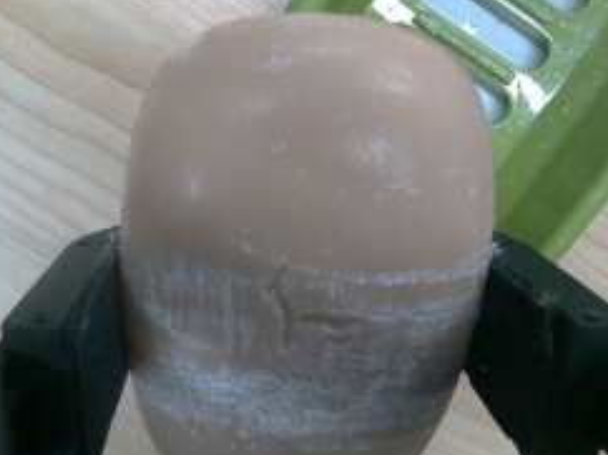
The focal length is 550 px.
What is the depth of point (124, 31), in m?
0.159
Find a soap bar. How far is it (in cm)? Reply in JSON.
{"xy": [307, 212], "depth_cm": 6.9}
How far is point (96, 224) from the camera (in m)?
0.177
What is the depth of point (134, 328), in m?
0.085
